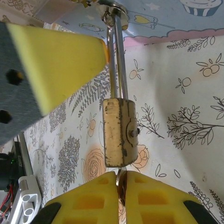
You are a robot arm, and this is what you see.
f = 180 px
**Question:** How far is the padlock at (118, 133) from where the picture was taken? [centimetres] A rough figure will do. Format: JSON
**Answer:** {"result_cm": 7}

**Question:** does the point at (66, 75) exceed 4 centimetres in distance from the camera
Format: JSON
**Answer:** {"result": true}

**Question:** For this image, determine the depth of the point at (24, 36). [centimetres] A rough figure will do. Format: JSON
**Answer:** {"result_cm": 6}

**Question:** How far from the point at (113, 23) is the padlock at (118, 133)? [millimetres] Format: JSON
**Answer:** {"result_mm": 58}

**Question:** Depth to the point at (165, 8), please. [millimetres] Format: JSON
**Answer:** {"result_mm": 85}

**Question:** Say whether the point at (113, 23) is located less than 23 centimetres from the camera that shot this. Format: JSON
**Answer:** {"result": true}

